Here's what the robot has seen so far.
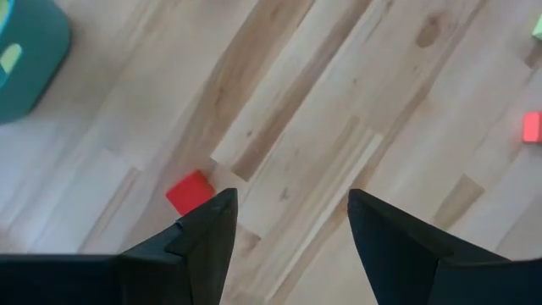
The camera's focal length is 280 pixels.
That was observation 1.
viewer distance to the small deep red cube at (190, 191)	23.4 centimetres
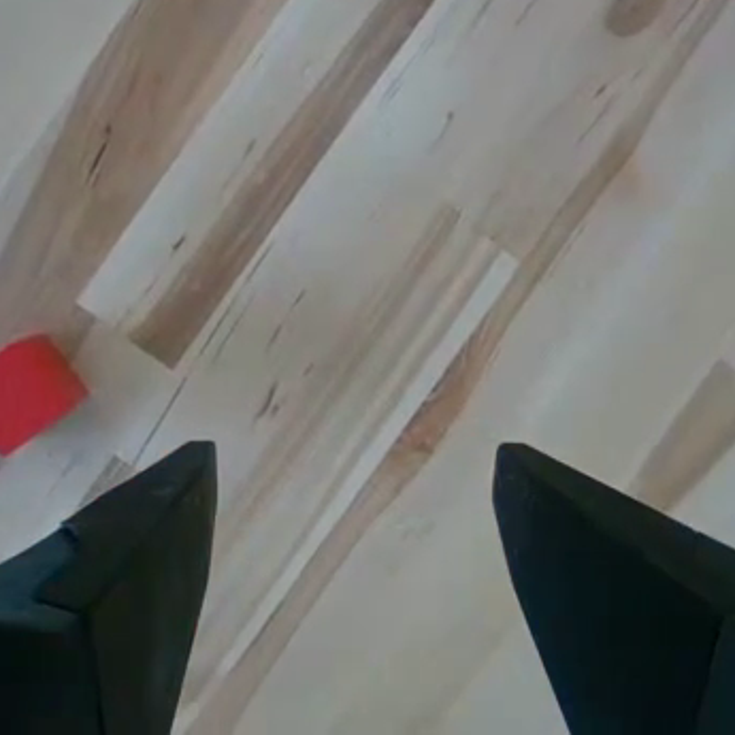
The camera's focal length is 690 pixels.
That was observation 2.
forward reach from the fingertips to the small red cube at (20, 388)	11.3 centimetres
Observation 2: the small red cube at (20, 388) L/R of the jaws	left
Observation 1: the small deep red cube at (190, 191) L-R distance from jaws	left 8.1 centimetres
